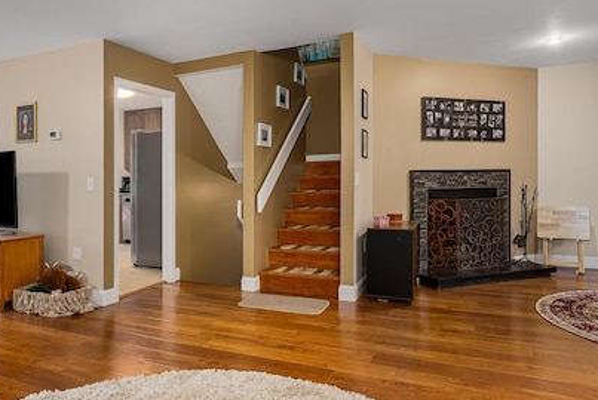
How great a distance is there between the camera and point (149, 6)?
3154 mm

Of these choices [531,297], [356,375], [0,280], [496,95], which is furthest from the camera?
[496,95]

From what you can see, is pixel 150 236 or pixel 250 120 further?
pixel 150 236

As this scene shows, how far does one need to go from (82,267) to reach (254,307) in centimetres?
163

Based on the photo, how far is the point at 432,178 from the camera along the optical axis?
5.32m

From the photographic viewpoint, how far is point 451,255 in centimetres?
516

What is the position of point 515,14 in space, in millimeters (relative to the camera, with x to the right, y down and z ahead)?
(1703, -1494, 3804)

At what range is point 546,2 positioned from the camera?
3.59 meters

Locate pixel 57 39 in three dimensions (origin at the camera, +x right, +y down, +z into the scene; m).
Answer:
(-2.16, -1.44, 3.73)

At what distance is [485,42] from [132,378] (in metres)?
4.27

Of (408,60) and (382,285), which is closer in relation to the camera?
(382,285)

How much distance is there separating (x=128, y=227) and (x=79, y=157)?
3.50m

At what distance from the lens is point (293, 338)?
3124 mm

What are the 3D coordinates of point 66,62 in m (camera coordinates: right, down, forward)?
(-2.20, -1.30, 3.96)

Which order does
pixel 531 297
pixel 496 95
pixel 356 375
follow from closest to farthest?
pixel 356 375, pixel 531 297, pixel 496 95

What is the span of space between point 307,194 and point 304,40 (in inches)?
73.0

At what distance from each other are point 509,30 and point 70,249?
445 cm

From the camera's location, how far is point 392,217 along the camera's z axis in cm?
472

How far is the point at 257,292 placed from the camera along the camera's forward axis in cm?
441

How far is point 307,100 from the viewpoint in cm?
595

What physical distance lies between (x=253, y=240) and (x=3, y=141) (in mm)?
2775

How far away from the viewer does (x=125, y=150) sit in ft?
25.7

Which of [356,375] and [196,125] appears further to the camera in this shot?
[196,125]
